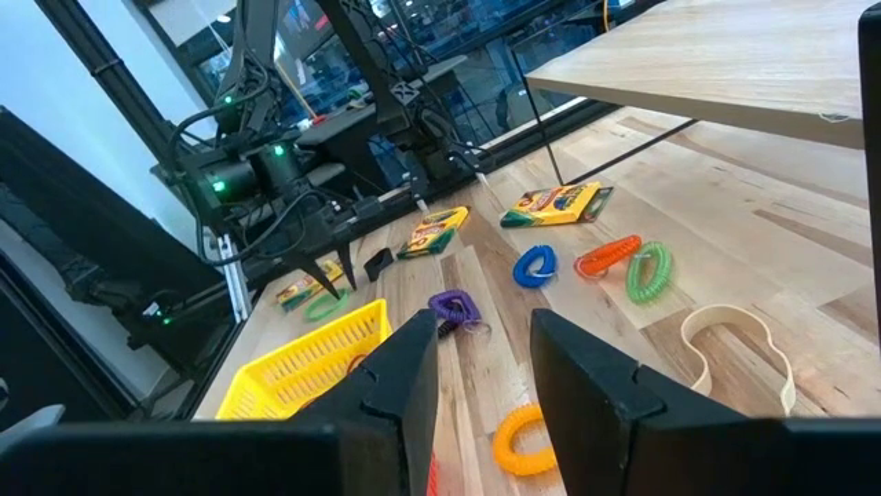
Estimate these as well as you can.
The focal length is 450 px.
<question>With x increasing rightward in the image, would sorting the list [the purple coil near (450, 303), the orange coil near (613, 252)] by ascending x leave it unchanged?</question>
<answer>Yes</answer>
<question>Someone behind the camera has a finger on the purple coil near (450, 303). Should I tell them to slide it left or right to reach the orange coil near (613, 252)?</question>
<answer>Right</answer>
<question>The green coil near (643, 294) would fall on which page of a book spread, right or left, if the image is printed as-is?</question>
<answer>Right</answer>
